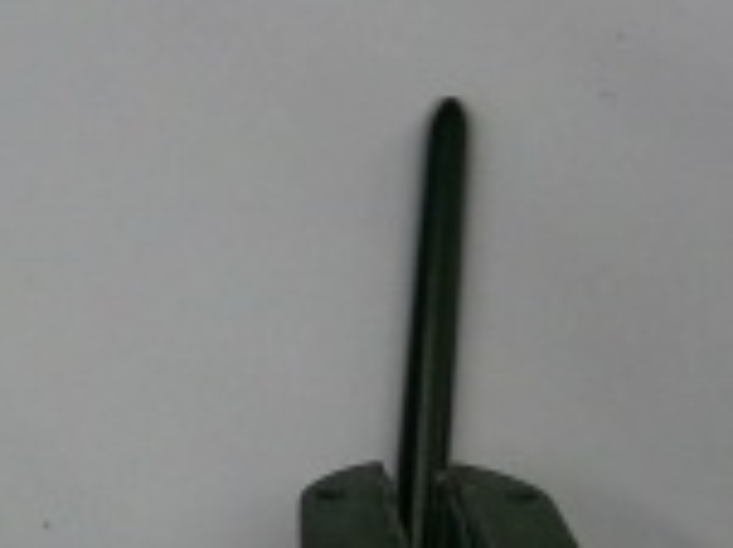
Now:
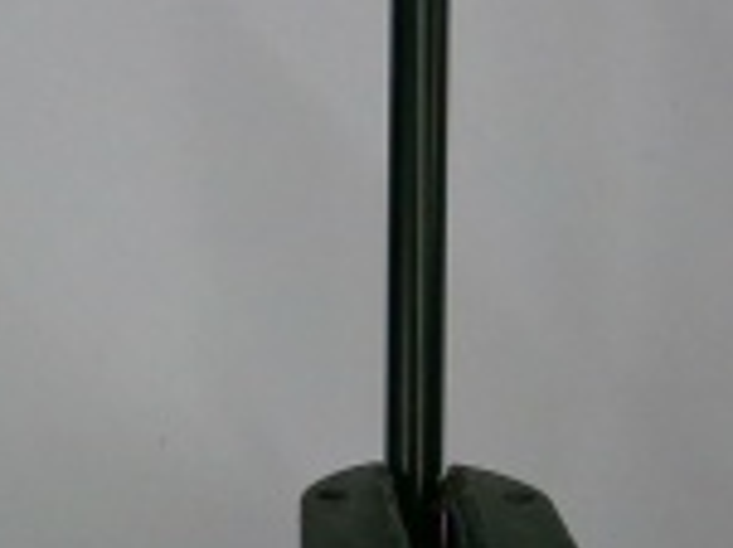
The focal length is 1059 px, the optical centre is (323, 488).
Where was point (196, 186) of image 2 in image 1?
[44, 229]
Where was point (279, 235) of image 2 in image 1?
[159, 271]
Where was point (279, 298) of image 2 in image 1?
[171, 345]
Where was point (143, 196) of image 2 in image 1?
out of view
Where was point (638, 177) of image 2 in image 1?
[588, 145]
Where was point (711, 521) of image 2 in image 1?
out of view
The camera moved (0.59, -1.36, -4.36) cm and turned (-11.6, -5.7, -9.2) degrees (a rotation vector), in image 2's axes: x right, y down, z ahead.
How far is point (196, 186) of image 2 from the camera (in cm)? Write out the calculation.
In image 1: (44, 229)
Lens distortion: small
Corrected for the turn = (44, 229) rotated by (11.6, 5.7, 9.2) degrees = (202, -42)
Parallax in y = -42 - 186 = -228 px
Pixels from centre = -42 - 488 = -530 px
Depth = (focal length * move down - pixels from centre * move ahead) / parallax = (1059 * (-1.36) - (-530) * (-4.36)) / (-228) = (-1440.24 - 2310.8) / (-228) = -3751.04 / (-228) = 16.5 cm
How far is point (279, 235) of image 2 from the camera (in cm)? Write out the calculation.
In image 1: (159, 271)
Lens distortion: small
Corrected for the turn = (159, 271) rotated by (11.6, 5.7, 9.2) degrees = (315, 22)
Parallax in y = 22 - 235 = -213 px
Pixels from centre = 22 - 488 = -466 px
Depth = (focal length * move down - pixels from centre * move ahead) / parallax = (1059 * (-1.36) - (-466) * (-4.36)) / (-213) = (-1440.24 - 2031.76) / (-213) = -3472 / (-213) = 16.3 cm
